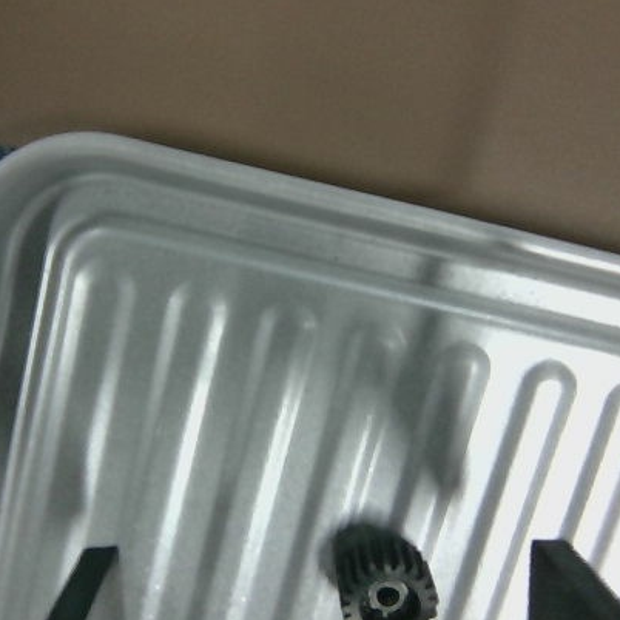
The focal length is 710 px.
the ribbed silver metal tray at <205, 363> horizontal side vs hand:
left
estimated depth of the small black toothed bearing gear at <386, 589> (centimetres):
16
